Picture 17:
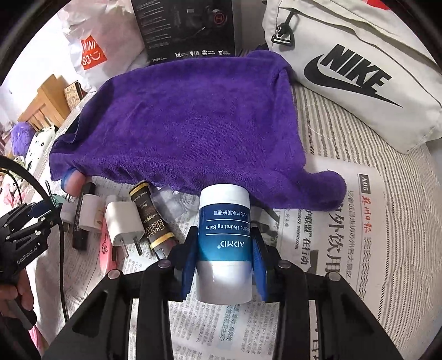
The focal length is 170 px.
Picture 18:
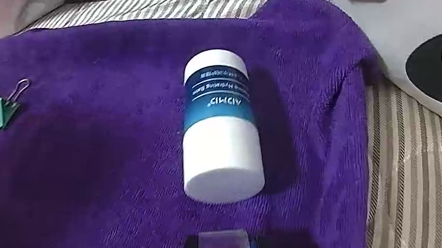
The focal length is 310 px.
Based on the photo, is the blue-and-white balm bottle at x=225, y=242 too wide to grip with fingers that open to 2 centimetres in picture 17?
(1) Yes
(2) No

(1) Yes

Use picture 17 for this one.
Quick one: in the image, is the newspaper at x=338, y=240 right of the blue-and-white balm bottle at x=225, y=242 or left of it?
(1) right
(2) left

(1) right

